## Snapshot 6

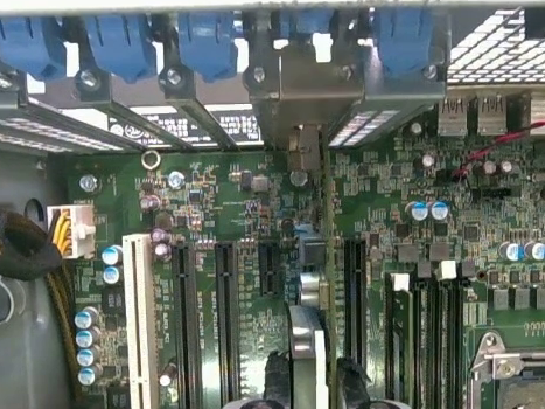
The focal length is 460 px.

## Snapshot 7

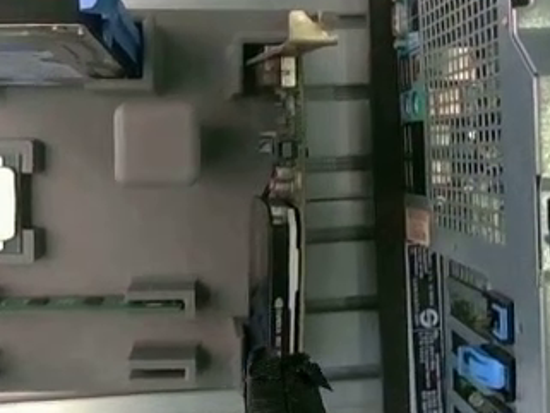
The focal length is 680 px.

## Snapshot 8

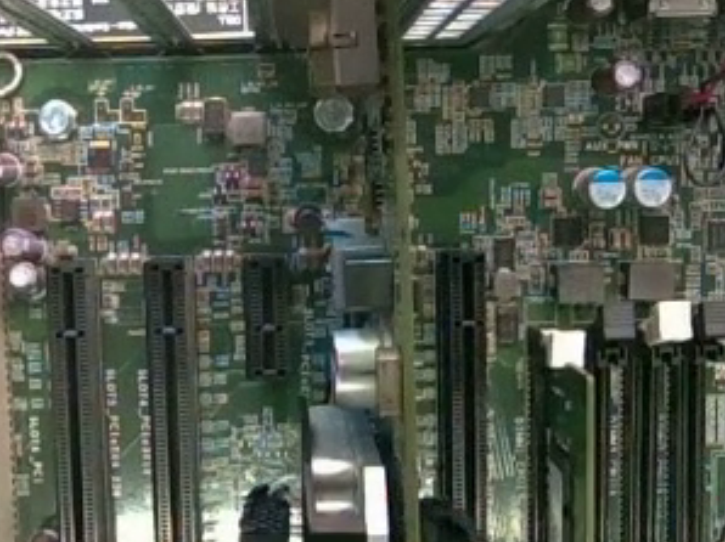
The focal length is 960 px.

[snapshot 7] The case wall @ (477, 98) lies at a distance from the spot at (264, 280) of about 12.0 cm.
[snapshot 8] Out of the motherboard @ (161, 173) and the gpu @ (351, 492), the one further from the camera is the motherboard.
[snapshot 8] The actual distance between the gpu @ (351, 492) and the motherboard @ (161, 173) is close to 9.4 cm.
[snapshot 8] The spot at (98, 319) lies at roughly 20.1 cm from the camera.
